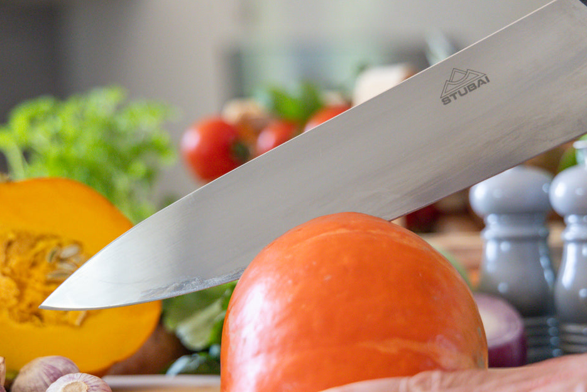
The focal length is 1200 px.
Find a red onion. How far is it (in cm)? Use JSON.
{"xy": [502, 331], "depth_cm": 60.0}
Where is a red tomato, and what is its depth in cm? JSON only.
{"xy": [212, 148], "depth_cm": 100.8}
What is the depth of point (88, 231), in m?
0.639
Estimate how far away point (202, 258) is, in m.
0.595
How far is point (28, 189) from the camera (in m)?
0.641
